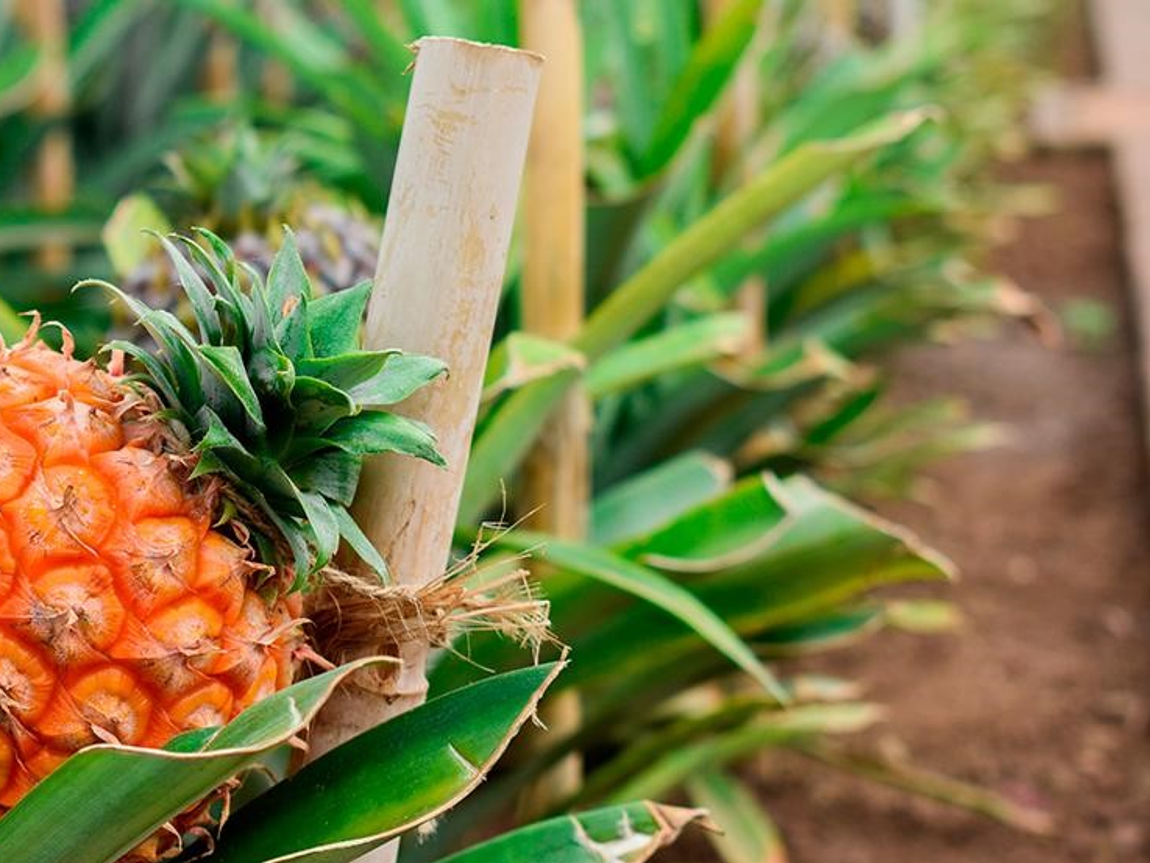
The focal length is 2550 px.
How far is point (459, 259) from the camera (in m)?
0.71
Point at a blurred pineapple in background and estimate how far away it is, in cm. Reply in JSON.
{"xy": [241, 216], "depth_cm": 99.2}
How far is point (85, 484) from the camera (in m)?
0.66
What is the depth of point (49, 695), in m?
0.66
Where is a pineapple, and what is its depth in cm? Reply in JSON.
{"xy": [41, 570], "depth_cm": 65.5}
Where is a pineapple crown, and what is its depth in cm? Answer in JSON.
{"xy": [278, 394], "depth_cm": 66.9}
